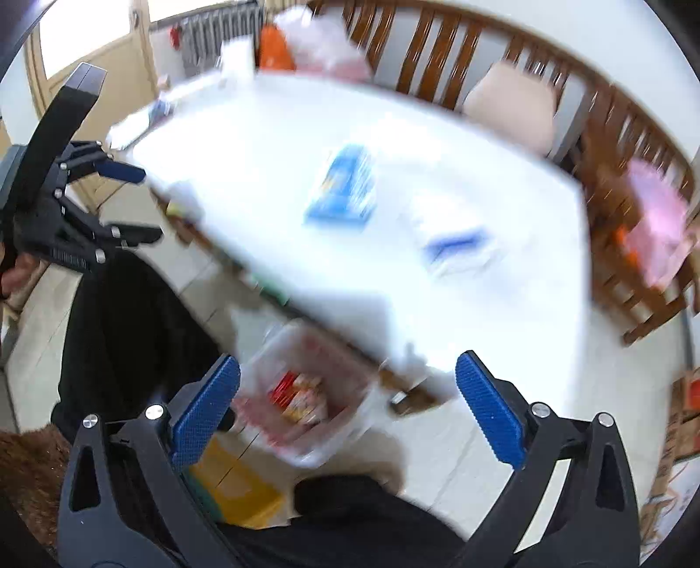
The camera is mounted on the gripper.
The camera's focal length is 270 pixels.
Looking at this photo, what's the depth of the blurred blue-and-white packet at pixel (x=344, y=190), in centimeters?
Along the camera's viewing axis, the blurred blue-and-white packet at pixel (x=344, y=190) is 26.7 cm out.

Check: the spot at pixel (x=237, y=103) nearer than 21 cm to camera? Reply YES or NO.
NO

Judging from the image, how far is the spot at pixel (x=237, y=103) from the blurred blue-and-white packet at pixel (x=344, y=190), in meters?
The distance of the spot at pixel (x=237, y=103) from the blurred blue-and-white packet at pixel (x=344, y=190) is about 0.425 m.

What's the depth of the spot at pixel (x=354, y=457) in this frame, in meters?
Relative to the camera, the spot at pixel (x=354, y=457) sits at a depth of 0.578 m.

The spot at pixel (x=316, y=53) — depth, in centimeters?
Measured from the camera, the spot at pixel (x=316, y=53) is 80.4 cm away.

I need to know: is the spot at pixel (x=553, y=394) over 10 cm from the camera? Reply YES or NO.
YES

